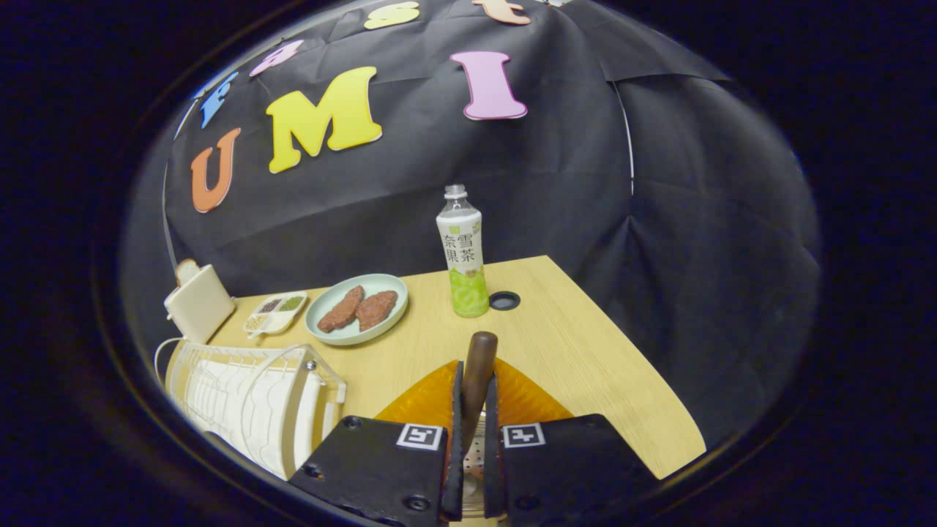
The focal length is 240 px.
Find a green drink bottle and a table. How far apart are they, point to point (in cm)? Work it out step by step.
Green drink bottle: pixel (463, 255), depth ≈ 28.3 cm
Table: pixel (585, 351), depth ≈ 25.1 cm
Gap in the image plane ≈ 20.3 cm
Depth gap = 28.3 − 25.1 = 3.2 cm
Straight-line distance = √(gap in the image plane² + depth gap²) = √(20.3² + 3.2²) = 20.6 cm
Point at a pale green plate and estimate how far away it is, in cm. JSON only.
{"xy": [322, 322], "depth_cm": 32.3}
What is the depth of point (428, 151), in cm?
45.1
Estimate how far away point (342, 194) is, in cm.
45.5
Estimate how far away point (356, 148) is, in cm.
41.4
